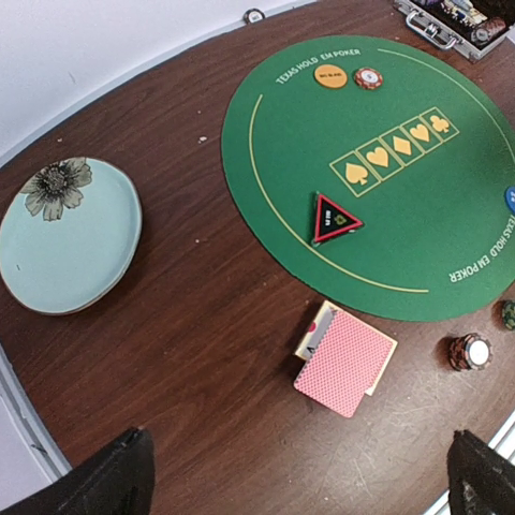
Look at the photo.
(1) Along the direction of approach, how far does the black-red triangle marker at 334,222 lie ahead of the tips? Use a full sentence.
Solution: Looking down the gripper's axis, the fingertips are behind the black-red triangle marker at 334,222 by 332 millimetres.
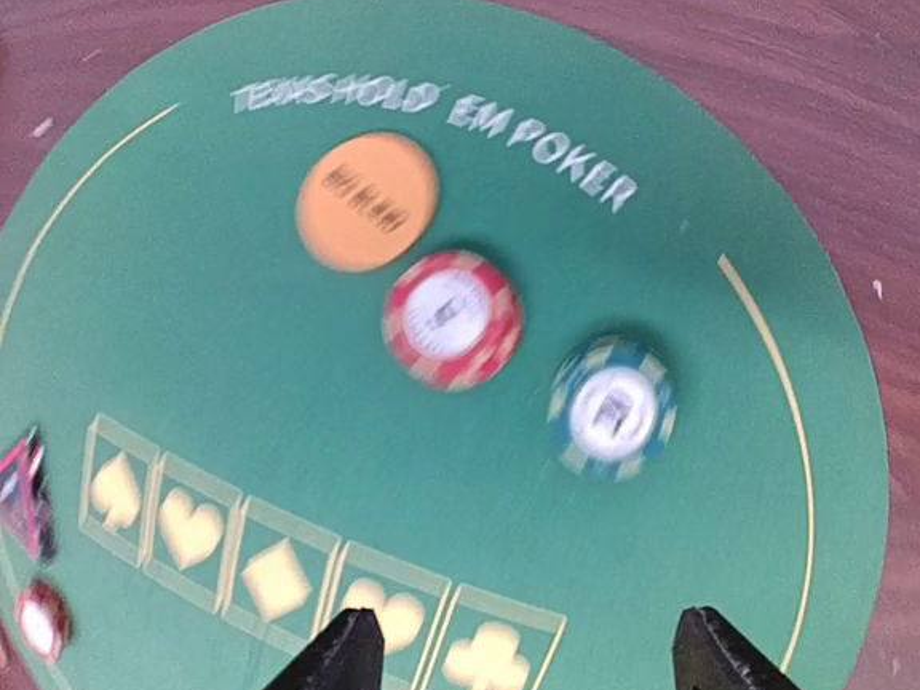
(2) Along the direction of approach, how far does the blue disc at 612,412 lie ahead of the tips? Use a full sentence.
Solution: Looking down the gripper's axis, the fingertips are behind the blue disc at 612,412 by 85 millimetres.
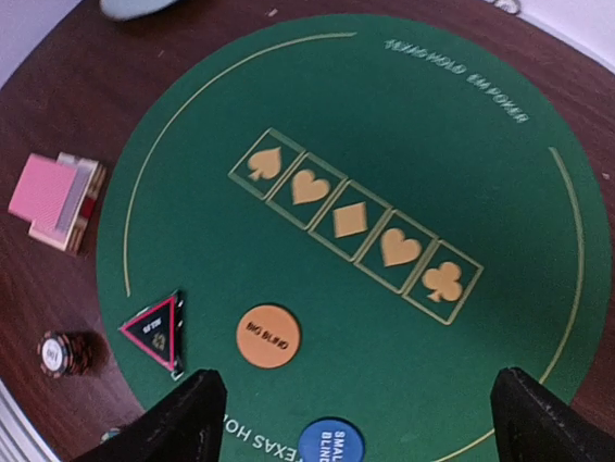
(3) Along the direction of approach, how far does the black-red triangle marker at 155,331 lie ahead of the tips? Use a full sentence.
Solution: Looking down the gripper's axis, the fingertips are behind the black-red triangle marker at 155,331 by 130 millimetres.
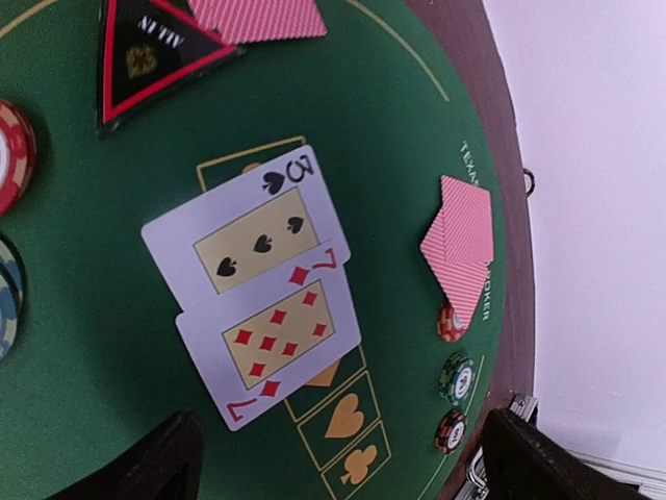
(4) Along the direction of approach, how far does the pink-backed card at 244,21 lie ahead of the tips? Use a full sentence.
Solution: Looking down the gripper's axis, the fingertips are behind the pink-backed card at 244,21 by 90 millimetres.
